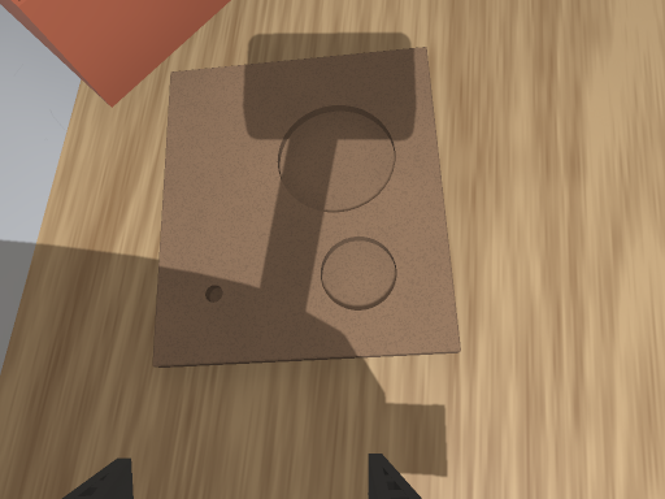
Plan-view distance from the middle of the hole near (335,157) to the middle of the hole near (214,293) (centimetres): 8
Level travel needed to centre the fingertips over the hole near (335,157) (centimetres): 13
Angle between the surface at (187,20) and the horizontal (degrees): 90
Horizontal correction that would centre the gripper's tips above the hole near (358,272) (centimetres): 8
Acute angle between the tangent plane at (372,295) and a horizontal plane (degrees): 0
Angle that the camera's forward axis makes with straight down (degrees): 18
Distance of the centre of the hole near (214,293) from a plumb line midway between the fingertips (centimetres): 7
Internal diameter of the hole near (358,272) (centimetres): 3
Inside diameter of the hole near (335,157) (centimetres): 5
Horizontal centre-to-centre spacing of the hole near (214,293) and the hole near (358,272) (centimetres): 6
